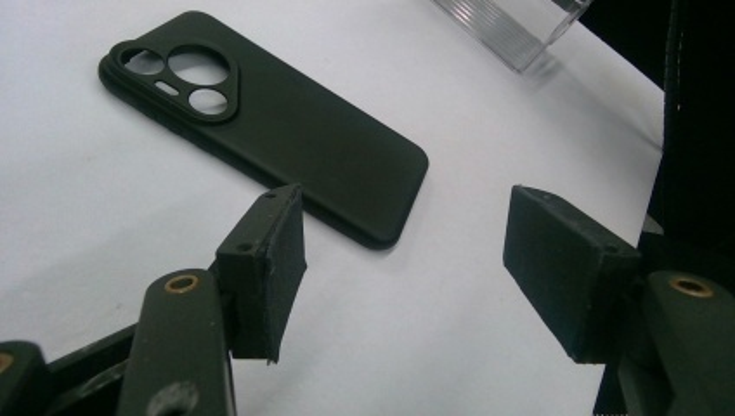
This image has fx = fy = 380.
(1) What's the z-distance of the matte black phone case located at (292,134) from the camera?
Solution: 19 centimeters
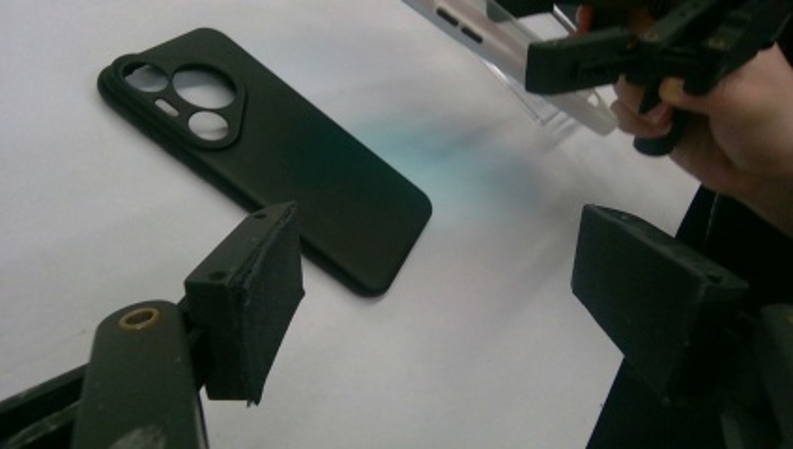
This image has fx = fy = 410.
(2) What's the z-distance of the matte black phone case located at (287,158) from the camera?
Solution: 20 centimeters
